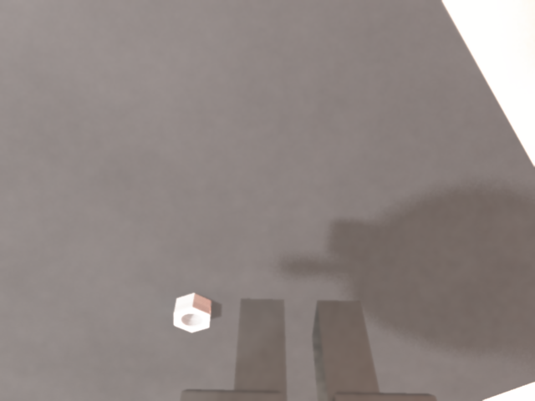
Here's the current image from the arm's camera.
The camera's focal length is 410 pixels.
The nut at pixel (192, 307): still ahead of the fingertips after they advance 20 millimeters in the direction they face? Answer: yes
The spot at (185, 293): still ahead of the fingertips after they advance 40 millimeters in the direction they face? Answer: yes
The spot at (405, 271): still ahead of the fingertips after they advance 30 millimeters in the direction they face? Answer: yes
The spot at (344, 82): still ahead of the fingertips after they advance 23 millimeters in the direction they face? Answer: yes
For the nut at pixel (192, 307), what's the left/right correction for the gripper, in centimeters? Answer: Close to 4.3 centimeters to the left.
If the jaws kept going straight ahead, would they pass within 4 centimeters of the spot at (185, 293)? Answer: no
